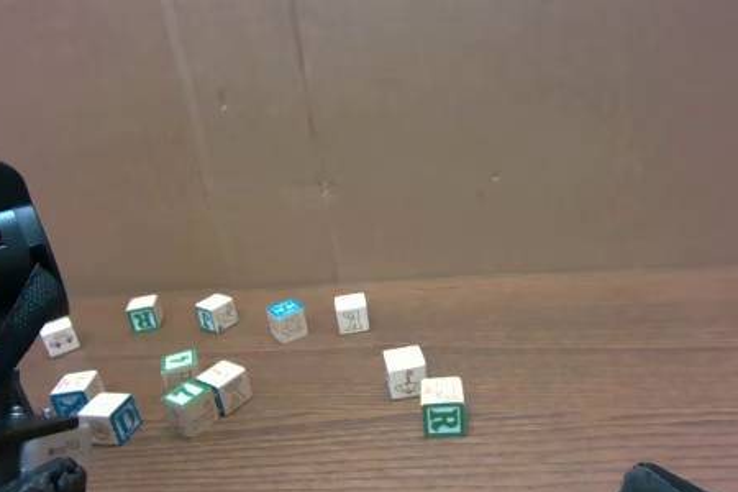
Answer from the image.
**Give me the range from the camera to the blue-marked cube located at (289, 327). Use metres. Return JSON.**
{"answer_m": 0.538}

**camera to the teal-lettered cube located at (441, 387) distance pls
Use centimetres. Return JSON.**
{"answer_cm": 38.6}

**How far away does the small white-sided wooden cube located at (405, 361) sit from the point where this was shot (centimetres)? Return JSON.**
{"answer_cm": 42.4}

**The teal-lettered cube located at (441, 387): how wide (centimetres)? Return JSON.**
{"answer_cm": 3.0}

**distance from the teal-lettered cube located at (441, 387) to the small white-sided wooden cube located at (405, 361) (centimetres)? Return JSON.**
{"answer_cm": 4.7}

